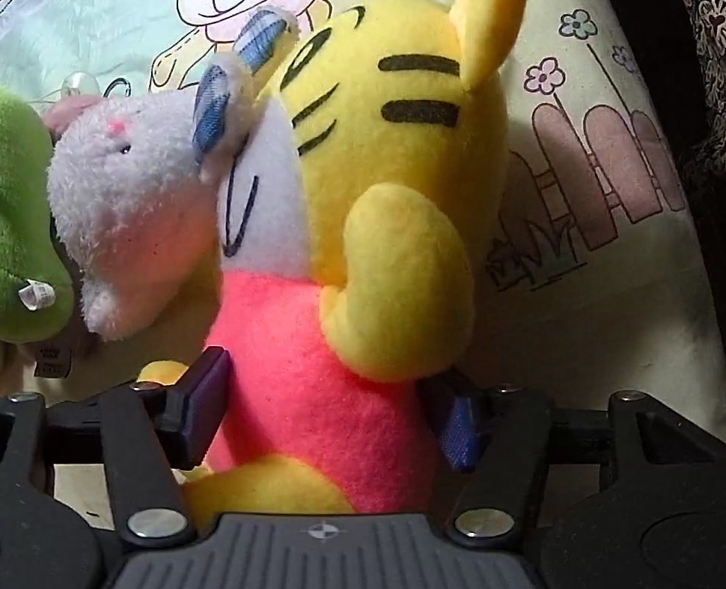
[request] Quick one: the spot at pixel (44, 93) or the spot at pixel (542, 187), which is farther out from the camera?
[reply] The spot at pixel (44, 93)
[request] what is distance of the cartoon bedsheet located at (588, 218) to the camera
Roughly is fine. Spell it out. Don't guess: give 'null' if it isn't shown.
[reply] One hundred eighty-four millimetres
[request] How far is the spot at pixel (382, 64) away from the spot at pixel (639, 457)? Roughly is fine. Spell it out.
[reply] Ninety millimetres
